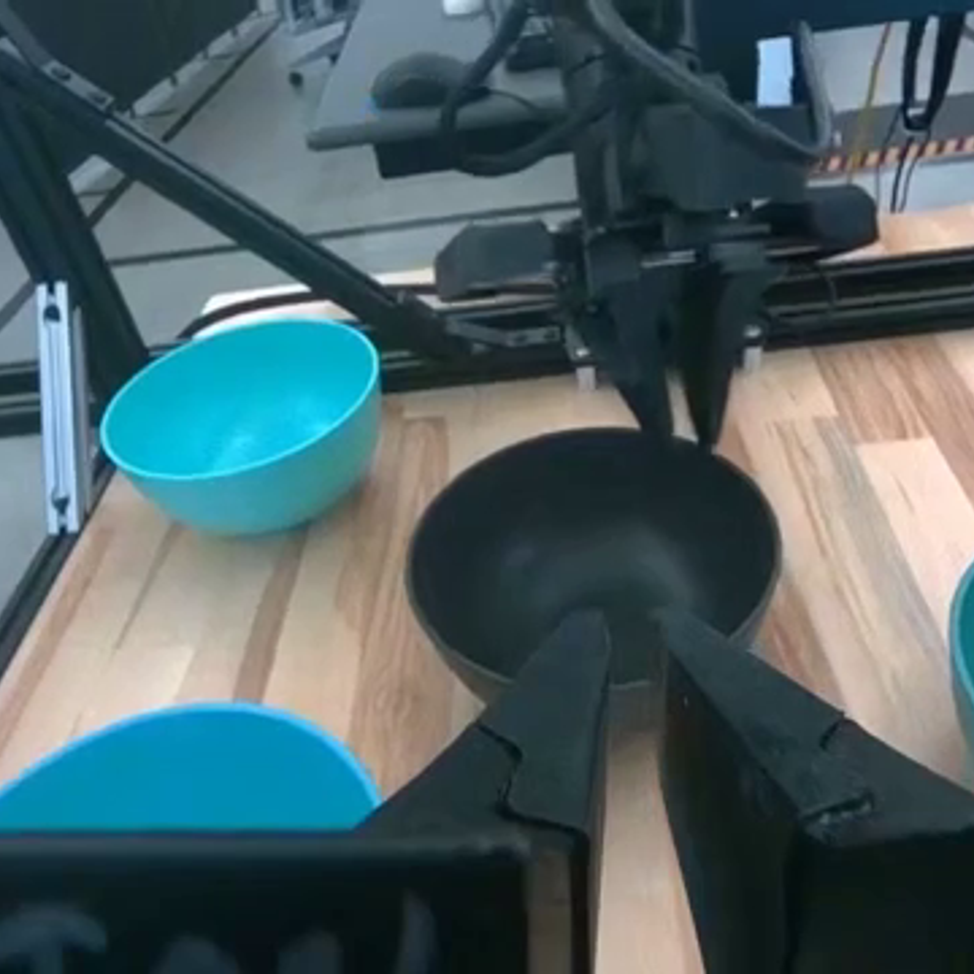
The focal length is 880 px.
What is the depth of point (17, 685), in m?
0.427
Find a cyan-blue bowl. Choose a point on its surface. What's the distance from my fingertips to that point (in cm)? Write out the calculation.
Where the fingertips would meet: at (626, 640), depth ≈ 10.9 cm
Cyan-blue bowl: at (242, 428), depth ≈ 53.0 cm
Ahead = object depth - fingertip depth = 53.0 - 10.9 = 42.1 cm
Right of the fingertips ≈ -19.1 cm
Down from the fingertips ≈ -5.6 cm
Total distance = √(ahead² + right² + down²) = √(42.1² + (-19.1)² + (-5.6)²) = 46.6 cm
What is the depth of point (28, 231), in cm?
50.4
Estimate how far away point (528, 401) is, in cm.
56.1
